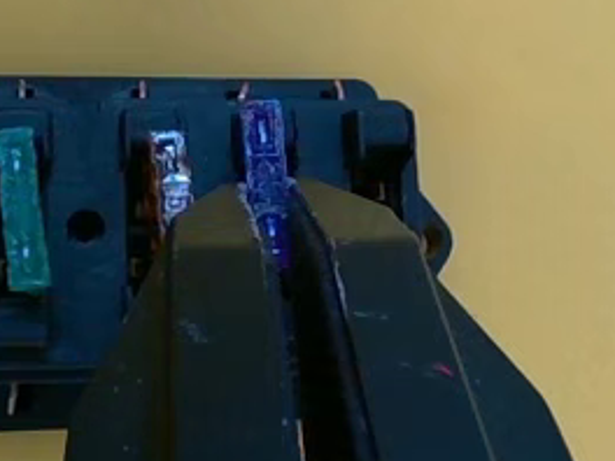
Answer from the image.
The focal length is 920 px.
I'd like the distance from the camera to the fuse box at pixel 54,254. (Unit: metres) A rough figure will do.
Roughly 0.11 metres from the viewpoint.
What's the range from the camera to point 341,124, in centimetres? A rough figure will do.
About 13 centimetres from the camera.
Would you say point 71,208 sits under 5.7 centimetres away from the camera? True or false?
False
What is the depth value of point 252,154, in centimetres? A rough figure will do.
Point 252,154 sits about 12 centimetres away.
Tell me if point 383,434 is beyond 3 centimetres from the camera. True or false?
True
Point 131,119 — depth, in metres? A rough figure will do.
Point 131,119 sits about 0.12 metres away.
